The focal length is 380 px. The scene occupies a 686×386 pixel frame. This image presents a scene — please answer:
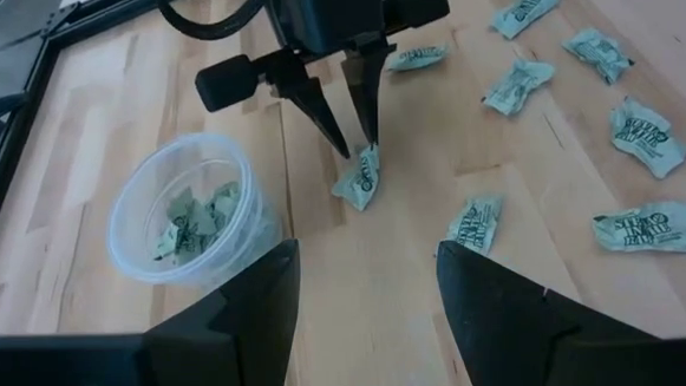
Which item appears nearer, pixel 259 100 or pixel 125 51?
pixel 259 100

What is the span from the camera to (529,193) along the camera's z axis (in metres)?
0.264

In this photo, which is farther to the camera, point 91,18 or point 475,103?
point 91,18

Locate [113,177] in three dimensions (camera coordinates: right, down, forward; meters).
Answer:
(-0.246, -0.016, 0.402)

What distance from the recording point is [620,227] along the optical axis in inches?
9.16

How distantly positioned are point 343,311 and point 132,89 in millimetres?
398

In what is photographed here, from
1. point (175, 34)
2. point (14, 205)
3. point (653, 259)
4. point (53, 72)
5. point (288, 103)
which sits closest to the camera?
point (653, 259)

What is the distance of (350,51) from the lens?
286 millimetres

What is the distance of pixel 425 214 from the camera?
280 mm

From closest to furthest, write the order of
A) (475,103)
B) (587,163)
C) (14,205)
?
(587,163) < (475,103) < (14,205)

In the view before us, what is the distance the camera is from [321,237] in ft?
0.968

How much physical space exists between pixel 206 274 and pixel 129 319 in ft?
0.476

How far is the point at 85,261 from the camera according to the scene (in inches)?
14.01

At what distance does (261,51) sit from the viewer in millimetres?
430

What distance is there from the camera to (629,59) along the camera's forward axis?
28.7cm

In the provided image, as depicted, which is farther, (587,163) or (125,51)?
(125,51)

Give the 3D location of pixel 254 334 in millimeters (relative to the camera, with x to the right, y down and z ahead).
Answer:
(-15, 24, 65)

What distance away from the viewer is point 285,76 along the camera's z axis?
0.854ft

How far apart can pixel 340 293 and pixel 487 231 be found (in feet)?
0.355

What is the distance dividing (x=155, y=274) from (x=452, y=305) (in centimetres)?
18.4

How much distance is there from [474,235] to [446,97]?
128 mm

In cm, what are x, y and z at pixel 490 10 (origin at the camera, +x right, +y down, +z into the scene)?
(13.8, -17.1, 35.7)

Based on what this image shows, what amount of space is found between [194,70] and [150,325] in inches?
11.61
